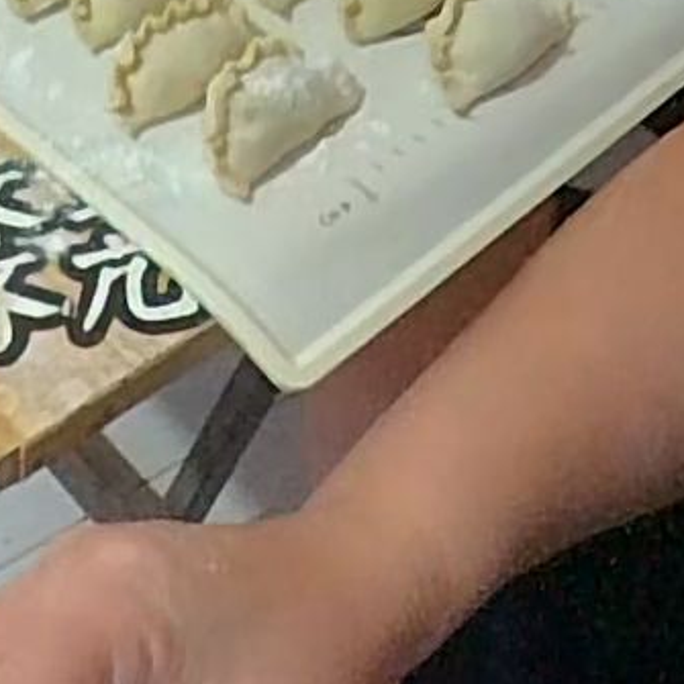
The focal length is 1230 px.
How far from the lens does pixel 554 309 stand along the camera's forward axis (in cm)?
35.0

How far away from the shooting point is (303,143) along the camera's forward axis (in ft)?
1.201

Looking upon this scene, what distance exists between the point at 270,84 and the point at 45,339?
10.1 centimetres

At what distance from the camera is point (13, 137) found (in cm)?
36.4

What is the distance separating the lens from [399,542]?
0.976 ft

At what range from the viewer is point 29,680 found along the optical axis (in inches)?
9.27

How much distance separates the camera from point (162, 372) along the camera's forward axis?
32.6cm

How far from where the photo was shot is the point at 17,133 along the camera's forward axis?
14.36 inches

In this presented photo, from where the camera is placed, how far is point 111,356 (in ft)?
1.050

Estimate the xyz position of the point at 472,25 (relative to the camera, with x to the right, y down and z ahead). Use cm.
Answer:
(4.1, -10.0, 38.8)

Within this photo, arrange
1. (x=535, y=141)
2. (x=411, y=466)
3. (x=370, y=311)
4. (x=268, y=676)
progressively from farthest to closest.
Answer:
(x=535, y=141)
(x=370, y=311)
(x=411, y=466)
(x=268, y=676)

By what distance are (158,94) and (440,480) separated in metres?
0.148

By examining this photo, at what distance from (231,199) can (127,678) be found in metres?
0.152

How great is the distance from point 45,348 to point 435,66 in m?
0.151

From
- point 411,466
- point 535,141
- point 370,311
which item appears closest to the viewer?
point 411,466

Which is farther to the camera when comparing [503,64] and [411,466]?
[503,64]

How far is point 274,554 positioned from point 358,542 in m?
0.024

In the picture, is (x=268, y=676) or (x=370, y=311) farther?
(x=370, y=311)

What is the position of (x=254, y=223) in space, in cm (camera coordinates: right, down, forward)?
(-2.5, -3.4, 34.8)

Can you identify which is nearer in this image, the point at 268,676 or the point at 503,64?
the point at 268,676

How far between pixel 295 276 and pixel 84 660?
0.445 feet

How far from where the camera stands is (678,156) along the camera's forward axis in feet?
1.253

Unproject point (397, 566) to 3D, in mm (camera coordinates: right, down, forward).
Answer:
(12, 52, 294)
